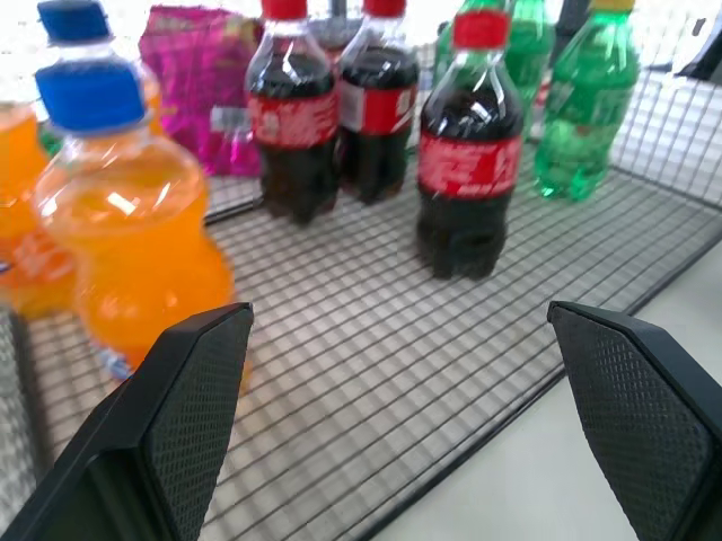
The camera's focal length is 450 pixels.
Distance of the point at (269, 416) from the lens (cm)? About 22.6 centimetres.
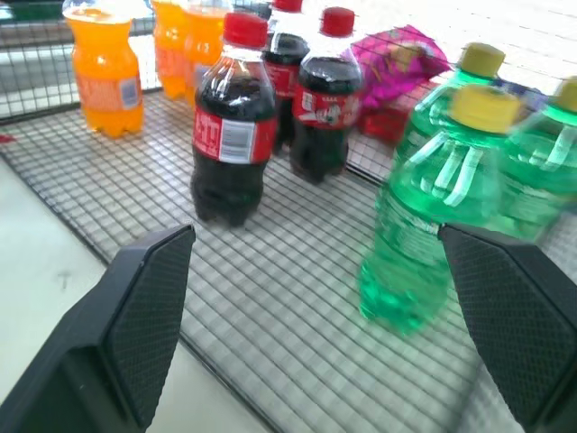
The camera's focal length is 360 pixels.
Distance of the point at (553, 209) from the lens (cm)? About 24.4 centimetres.
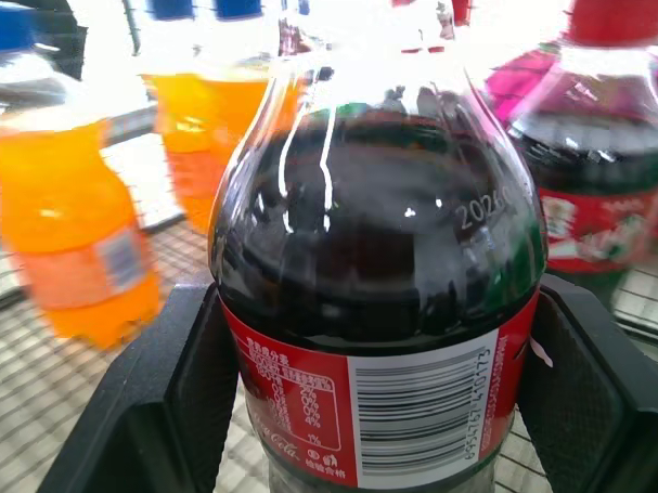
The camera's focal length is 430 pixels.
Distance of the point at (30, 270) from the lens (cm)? About 20.8 centimetres.
